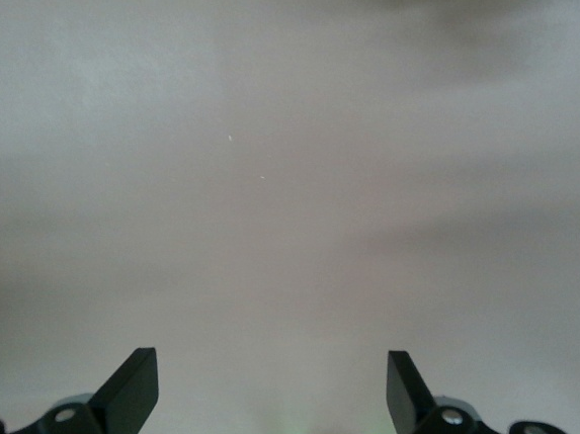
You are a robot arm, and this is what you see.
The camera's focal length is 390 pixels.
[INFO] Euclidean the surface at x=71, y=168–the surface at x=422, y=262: 51.4 centimetres
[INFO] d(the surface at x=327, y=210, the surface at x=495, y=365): 37.4 centimetres
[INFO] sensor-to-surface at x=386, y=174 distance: 53.2 centimetres
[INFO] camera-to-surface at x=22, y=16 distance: 49.6 centimetres
